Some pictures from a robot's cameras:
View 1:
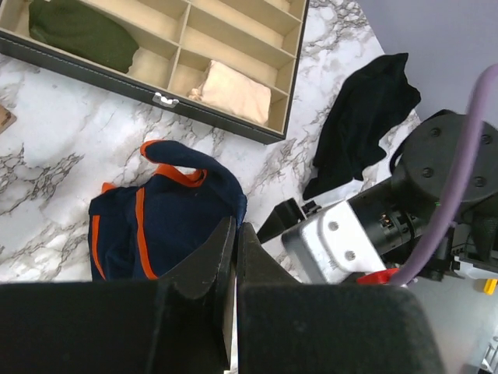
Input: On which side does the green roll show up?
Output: left
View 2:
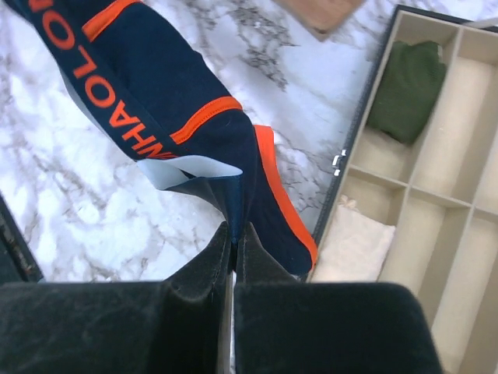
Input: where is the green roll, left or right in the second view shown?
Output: right
